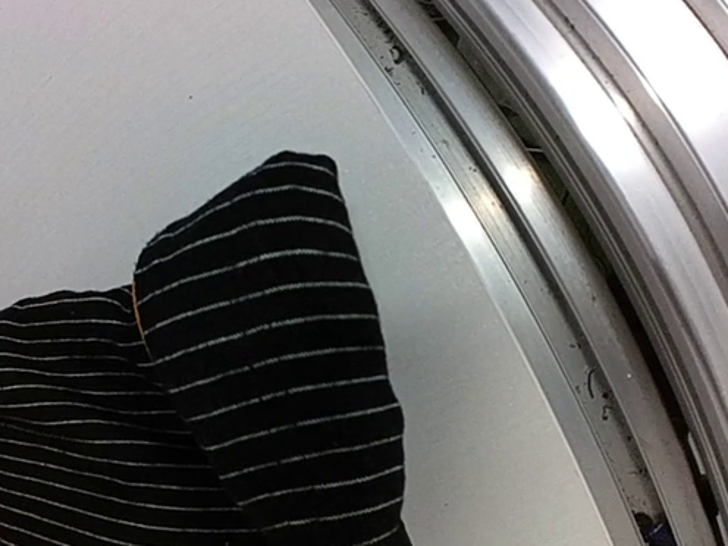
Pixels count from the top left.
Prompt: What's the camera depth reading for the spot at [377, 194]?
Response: 10.7 centimeters.

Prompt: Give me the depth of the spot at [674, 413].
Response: 10.6 centimeters.

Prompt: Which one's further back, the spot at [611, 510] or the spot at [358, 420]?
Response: The spot at [611, 510].

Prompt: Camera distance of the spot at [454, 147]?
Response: 12.5 centimeters.

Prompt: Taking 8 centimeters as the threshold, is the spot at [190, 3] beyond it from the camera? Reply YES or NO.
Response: YES.

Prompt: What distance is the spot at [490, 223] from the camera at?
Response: 12.3 centimeters.

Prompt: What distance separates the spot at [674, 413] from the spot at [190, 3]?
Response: 16.8 centimeters.

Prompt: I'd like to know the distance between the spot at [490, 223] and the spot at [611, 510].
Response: 7.6 centimeters.

